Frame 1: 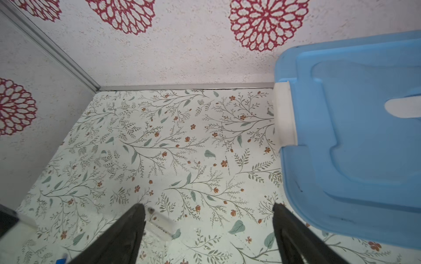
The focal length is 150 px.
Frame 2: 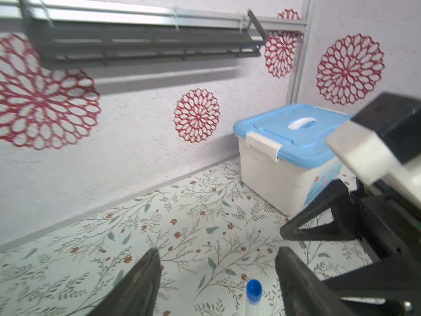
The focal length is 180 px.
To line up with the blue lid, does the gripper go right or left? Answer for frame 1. Right
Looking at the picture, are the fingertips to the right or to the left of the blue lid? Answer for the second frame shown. Left
